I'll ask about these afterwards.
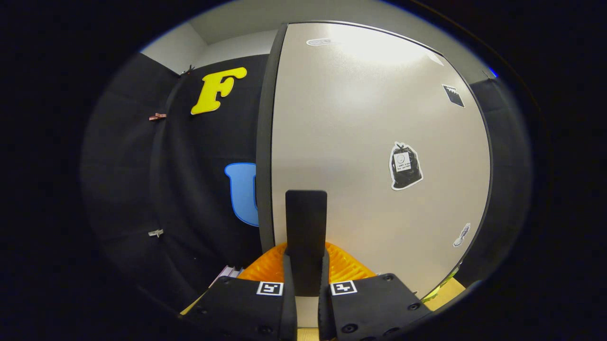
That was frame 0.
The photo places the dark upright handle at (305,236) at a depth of 11 centimeters.
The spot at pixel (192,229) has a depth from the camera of 55 centimeters.
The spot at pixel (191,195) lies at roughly 54 centimeters from the camera.
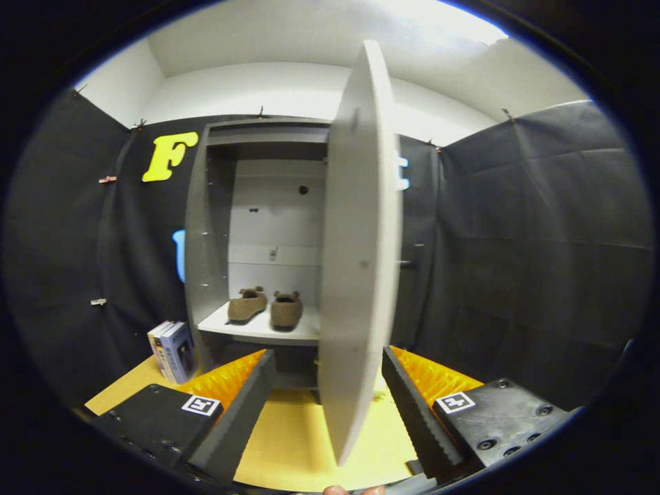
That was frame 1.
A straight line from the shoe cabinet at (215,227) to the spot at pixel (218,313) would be 31 centimeters long.
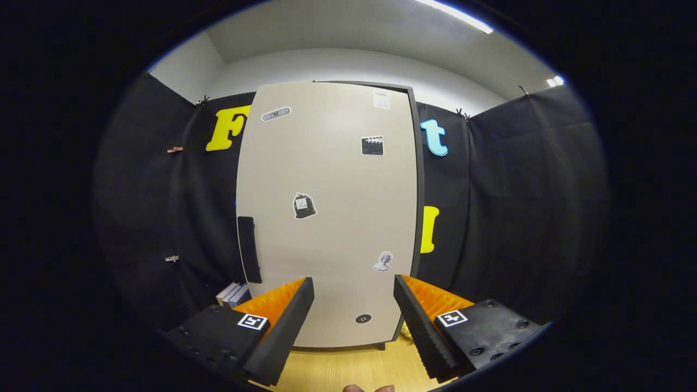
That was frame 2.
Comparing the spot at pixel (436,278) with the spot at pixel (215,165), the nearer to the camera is the spot at pixel (215,165).
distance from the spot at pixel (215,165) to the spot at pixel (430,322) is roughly 95 centimeters
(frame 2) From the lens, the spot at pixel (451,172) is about 97 centimeters away.
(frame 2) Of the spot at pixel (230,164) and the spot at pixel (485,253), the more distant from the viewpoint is the spot at pixel (485,253).
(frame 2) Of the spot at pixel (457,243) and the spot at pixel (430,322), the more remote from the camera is the spot at pixel (457,243).
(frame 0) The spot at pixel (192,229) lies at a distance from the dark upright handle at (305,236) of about 74 centimeters.
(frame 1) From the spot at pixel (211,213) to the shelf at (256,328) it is 41 centimeters.
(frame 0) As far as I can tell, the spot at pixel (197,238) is 56 centimeters from the camera.
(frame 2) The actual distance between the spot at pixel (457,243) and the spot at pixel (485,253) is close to 22 centimeters.
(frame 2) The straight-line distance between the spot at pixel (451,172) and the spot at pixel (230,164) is 122 centimeters.
